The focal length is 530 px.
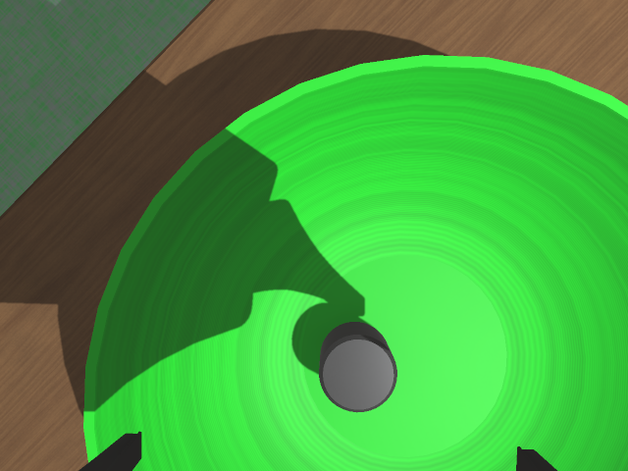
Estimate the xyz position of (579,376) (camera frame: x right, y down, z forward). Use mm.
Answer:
(99, 53, 198)

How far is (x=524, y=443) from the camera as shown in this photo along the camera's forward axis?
0.205m

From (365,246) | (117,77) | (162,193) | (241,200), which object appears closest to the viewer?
(162,193)

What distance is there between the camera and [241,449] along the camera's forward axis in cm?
19.7

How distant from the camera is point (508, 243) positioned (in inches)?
7.92

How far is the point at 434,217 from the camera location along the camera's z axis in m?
0.204

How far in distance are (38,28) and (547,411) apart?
1187 mm

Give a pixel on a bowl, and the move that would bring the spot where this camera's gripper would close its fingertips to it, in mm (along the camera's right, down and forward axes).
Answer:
[397, 243], offset (30, -49, 80)

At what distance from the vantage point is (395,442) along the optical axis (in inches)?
8.33

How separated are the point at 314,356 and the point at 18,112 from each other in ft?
3.599

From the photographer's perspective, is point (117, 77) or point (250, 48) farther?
point (117, 77)

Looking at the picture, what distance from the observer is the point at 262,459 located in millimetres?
201

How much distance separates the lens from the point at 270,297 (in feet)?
0.674

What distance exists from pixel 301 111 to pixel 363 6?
8.4cm

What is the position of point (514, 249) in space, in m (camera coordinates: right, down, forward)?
(0.076, 0.005, 0.201)

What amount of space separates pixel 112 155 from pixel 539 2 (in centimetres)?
18.1

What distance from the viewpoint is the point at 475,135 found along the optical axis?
0.174m

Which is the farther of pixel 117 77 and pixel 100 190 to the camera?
pixel 117 77

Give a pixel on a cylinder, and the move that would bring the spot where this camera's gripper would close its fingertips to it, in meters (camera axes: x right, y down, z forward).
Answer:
(356, 367), offset (0.012, -0.007, 0.055)
